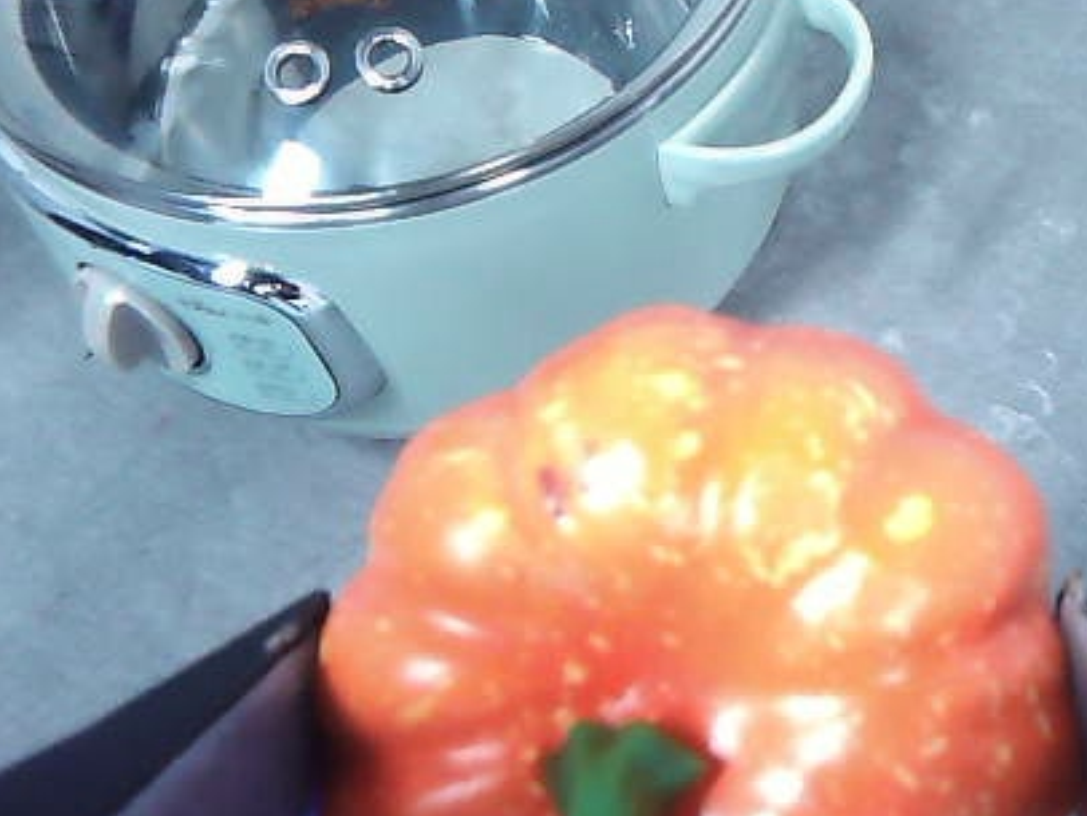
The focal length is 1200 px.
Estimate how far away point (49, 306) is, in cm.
44.6
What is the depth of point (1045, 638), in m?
0.12
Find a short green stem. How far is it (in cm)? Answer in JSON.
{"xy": [617, 782], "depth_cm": 10.0}
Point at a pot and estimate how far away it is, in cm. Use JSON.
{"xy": [362, 127], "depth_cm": 45.5}
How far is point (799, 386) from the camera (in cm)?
11.6
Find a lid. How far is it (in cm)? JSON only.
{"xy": [212, 36], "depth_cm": 43.9}
